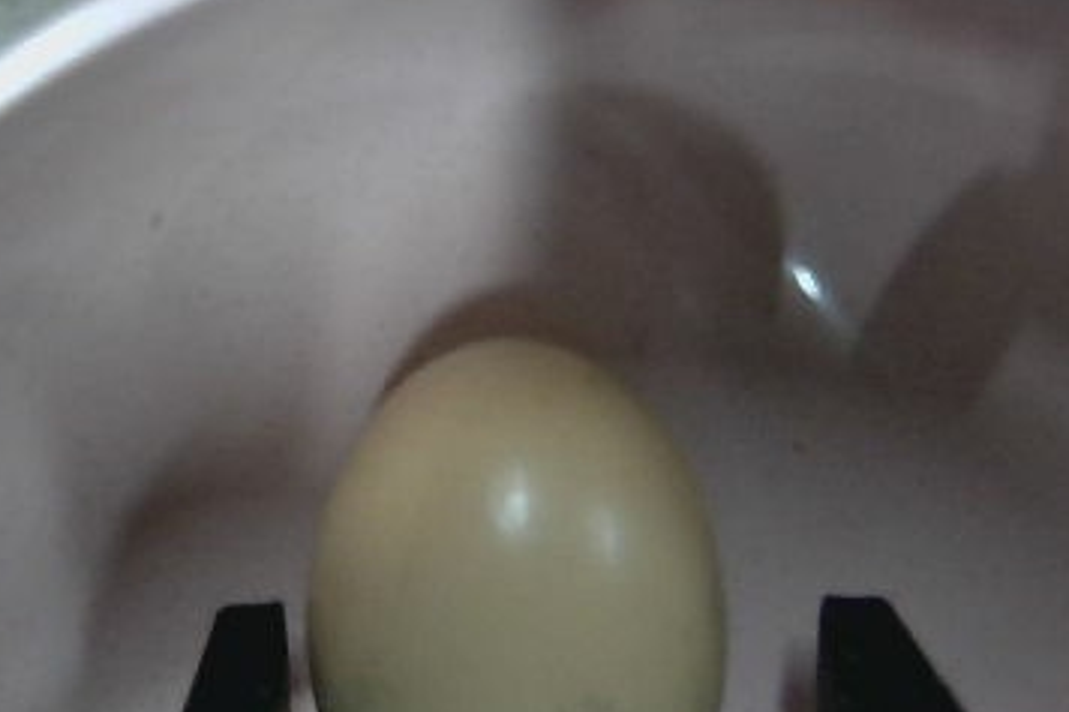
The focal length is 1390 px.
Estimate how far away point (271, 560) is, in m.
0.158
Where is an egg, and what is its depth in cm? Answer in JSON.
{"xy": [514, 617], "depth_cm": 12.9}
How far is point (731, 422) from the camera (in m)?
0.157
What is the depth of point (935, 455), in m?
0.151
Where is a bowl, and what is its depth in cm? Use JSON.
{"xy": [977, 232], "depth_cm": 13.4}
